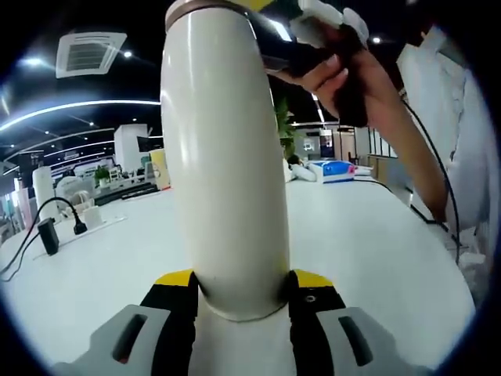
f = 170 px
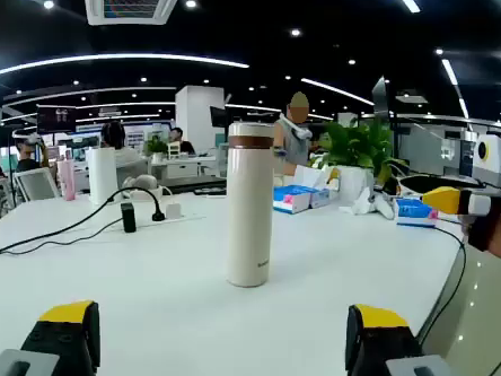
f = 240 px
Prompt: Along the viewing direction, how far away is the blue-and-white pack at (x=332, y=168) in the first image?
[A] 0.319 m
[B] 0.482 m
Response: [B]

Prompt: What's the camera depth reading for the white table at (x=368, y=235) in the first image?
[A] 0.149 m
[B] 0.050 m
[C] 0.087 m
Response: [A]

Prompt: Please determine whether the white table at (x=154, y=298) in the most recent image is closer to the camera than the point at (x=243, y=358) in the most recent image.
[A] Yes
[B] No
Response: [B]

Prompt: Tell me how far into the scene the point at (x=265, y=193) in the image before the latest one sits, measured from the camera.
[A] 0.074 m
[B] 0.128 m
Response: [A]

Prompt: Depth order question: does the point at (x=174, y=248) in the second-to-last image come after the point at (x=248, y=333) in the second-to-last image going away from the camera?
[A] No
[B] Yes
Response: [B]

